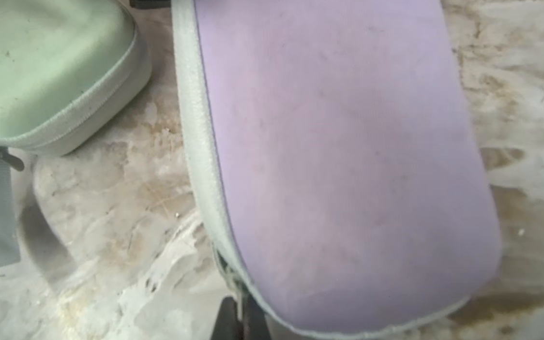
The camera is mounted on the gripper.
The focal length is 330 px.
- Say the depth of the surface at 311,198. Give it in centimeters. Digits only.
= 9
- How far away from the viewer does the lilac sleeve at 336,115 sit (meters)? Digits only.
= 0.09
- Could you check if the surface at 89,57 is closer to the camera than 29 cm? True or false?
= true
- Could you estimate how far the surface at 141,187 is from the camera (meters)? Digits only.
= 0.14
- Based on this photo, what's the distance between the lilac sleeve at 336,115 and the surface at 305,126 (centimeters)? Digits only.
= 1
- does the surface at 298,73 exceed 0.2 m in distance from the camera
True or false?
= false
